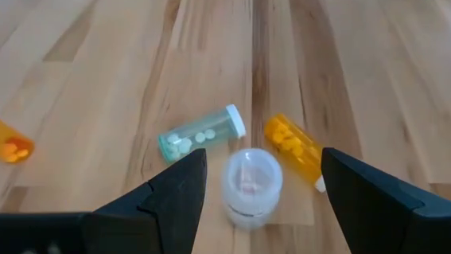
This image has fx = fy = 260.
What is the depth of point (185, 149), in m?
0.196
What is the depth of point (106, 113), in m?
0.221
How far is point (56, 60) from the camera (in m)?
0.256
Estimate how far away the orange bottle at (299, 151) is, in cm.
20.2
